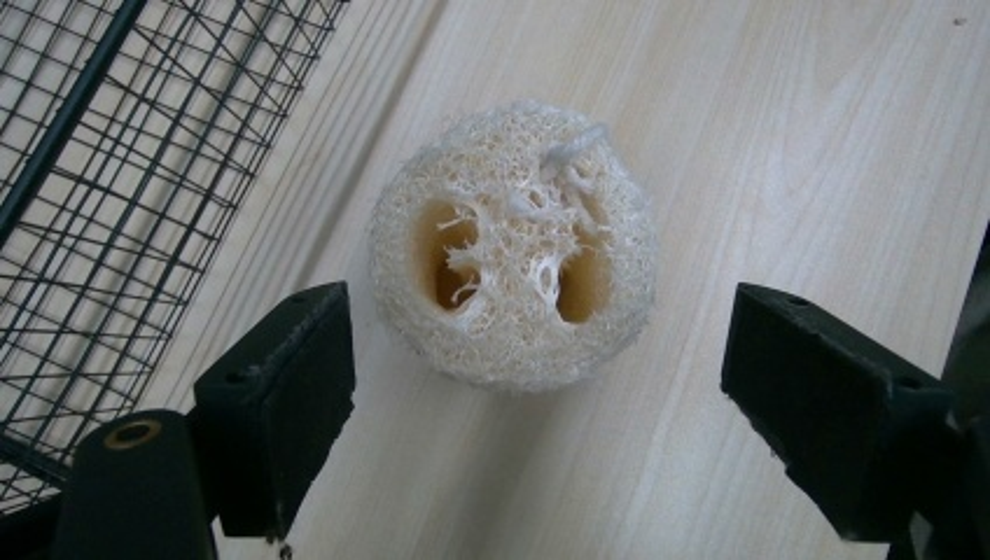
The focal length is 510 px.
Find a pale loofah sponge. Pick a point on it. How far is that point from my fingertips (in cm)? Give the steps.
Where the fingertips would meet: at (538, 313), depth ≈ 11.4 cm
Pale loofah sponge: at (514, 246), depth ≈ 10.5 cm
Ahead = object depth − fingertip depth = 10.5 − 11.4 = -0.9 cm
Right of the fingertips ≈ -0.6 cm
Down from the fingertips ≈ -1.5 cm
Straight-line distance = √(ahead² + right² + down²) = √((-0.9)² + (-0.6)² + (-1.5)²) = 1.8 cm
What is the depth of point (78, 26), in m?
0.20
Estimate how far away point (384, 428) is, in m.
0.18
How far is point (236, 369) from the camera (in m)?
0.07
